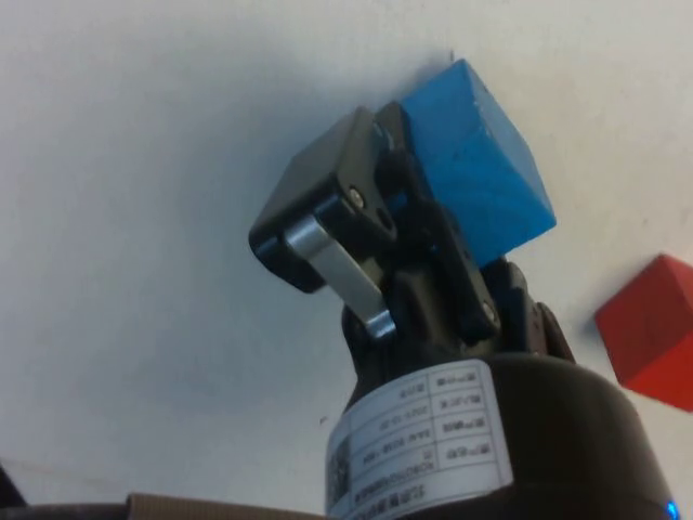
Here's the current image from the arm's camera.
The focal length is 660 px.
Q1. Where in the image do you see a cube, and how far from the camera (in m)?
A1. (478,173), 0.224 metres

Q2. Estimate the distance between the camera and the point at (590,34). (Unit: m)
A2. 0.251

